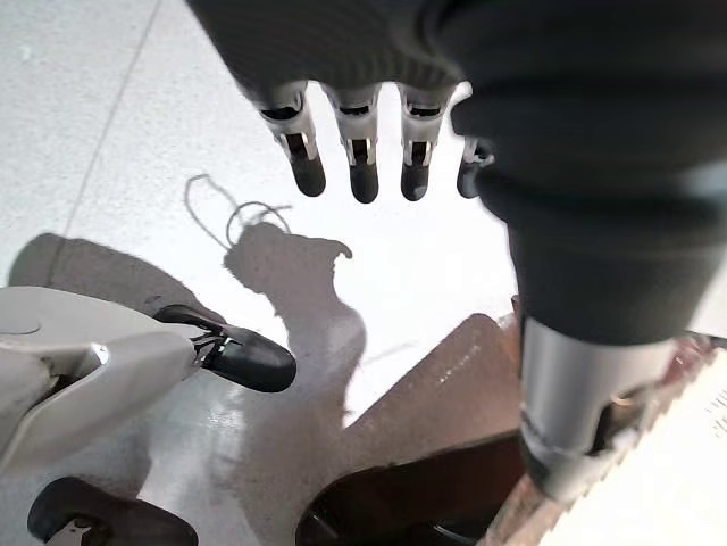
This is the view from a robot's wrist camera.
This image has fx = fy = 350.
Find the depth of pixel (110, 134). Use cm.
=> 49.0 cm.
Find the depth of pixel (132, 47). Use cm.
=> 50.1 cm.
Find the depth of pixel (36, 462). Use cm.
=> 21.3 cm.
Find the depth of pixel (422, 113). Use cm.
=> 14.0 cm.
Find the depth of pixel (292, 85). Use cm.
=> 9.5 cm.
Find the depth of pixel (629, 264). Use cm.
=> 5.5 cm.
